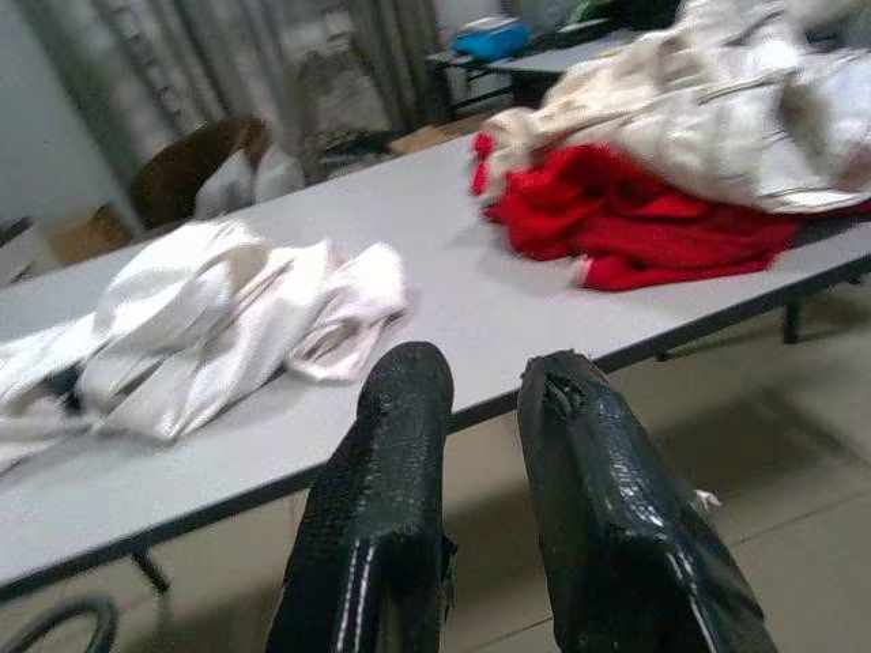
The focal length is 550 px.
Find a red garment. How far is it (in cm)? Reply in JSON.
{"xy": [640, 219], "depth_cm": 42.5}
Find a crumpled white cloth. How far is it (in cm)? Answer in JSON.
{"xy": [204, 327], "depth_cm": 38.1}
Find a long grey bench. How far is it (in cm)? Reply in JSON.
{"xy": [451, 301], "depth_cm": 44.0}
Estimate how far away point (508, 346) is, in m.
0.367
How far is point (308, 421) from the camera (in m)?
0.352
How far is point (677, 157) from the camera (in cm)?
39.2
